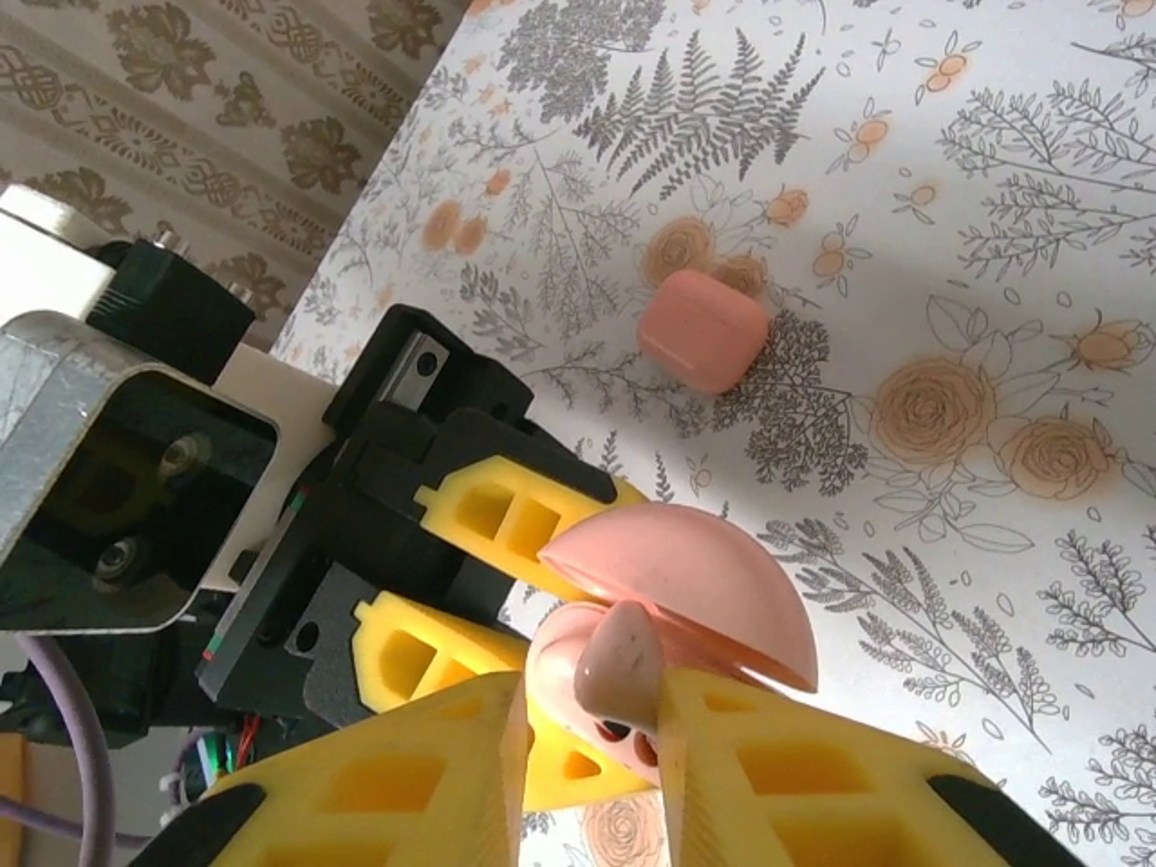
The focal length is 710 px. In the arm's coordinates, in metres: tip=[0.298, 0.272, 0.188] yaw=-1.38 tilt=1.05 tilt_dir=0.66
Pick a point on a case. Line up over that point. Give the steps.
Case: at (578, 660)
Where the gripper would land: (601, 702)
Error right in the image ≈ -0.009 m
Error up in the image ≈ 0.007 m
Image right, in the arm's axes = (cos(yaw), sin(yaw)) = (cos(-1.38), sin(-1.38)) = (0.190, -0.982)
Image up, in the arm's axes = (-sin(yaw), cos(yaw)) = (0.982, 0.190)
Move = error right · image right + error up · image up = -0.009 · (0.190, -0.982) + 0.007 · (0.982, 0.190) = (0.005, 0.010) m
Target = tip + move = (0.298, 0.272) + (0.005, 0.010) = (0.303, 0.282) m
Length of the move = √(0.005² + 0.010²) = 0.011 m
Lined up to begin with (within 0.02 m)? 0.011 < 0.02, so yes
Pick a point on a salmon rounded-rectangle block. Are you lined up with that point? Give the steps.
Salmon rounded-rectangle block: at (705, 329)
Where the gripper would land: (601, 702)
Error right in the image ≈ -0.053 m (as if seen from straight overhead; perspective puts the point's pixel right of the landing spot)
Error up in the image ≈ 0.159 m
Image right, in the arm's axes = (cos(yaw), sin(yaw)) = (cos(-1.38), sin(-1.38)) = (0.190, -0.982)
Image up, in the arm's axes = (-sin(yaw), cos(yaw)) = (0.982, 0.190)
Move = error right · image right + error up · image up = -0.053 · (0.190, -0.982) + 0.159 · (0.982, 0.190) = (0.146, 0.082) m
Target = tip + move = (0.298, 0.272) + (0.146, 0.082) = (0.444, 0.354) m
Length of the move = √(0.146² + 0.082²) = 0.167 m
Lined up (within 0.02 m)? 0.167 ≥ 0.02, so no
